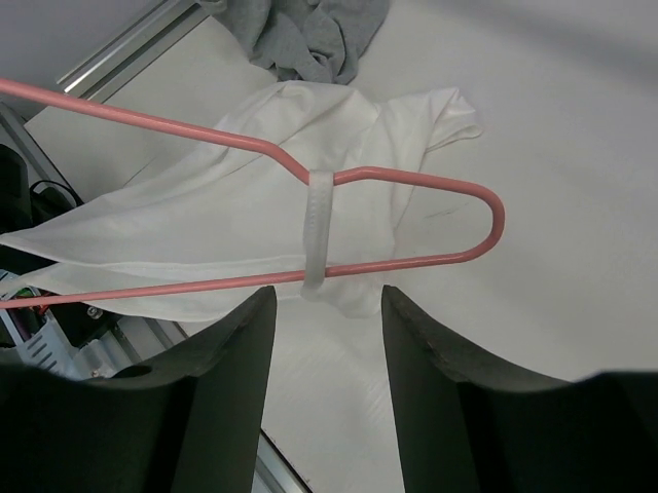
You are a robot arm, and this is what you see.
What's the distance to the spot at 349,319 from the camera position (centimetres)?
33.1
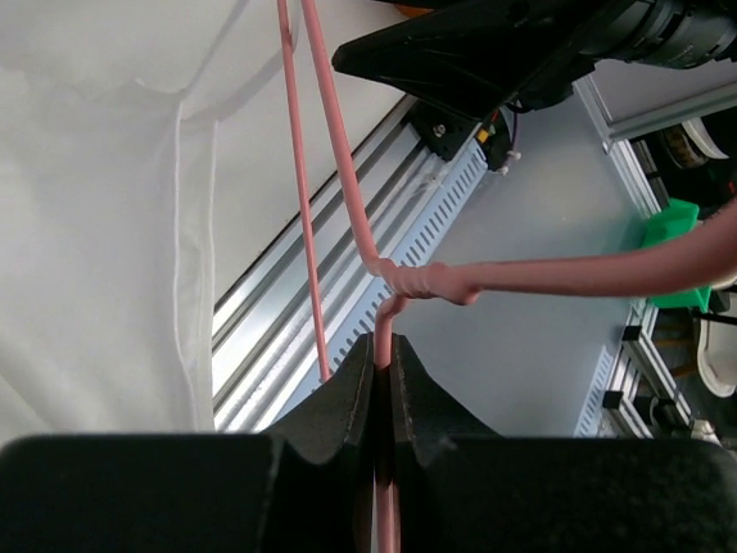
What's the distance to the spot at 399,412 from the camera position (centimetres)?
8.7
